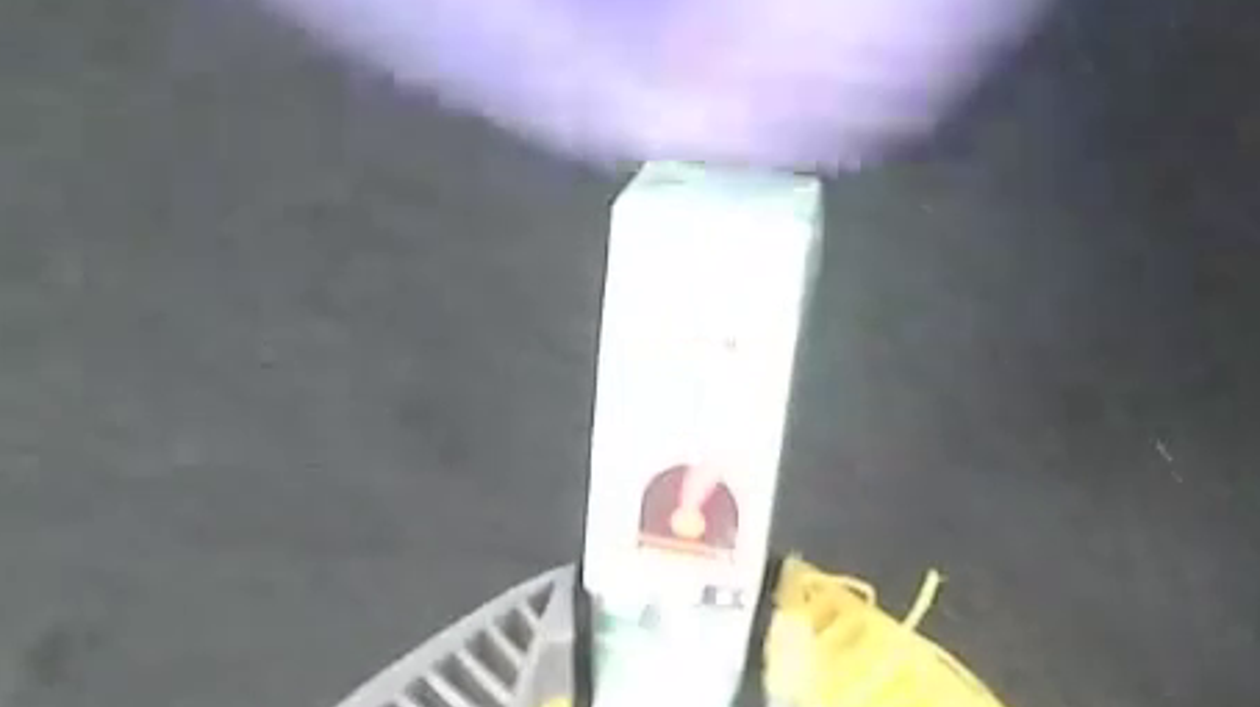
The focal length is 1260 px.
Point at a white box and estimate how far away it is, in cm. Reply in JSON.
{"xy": [714, 248], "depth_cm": 11.6}
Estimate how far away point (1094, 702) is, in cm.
20.5
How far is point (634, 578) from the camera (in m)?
0.128
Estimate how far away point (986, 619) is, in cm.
20.6
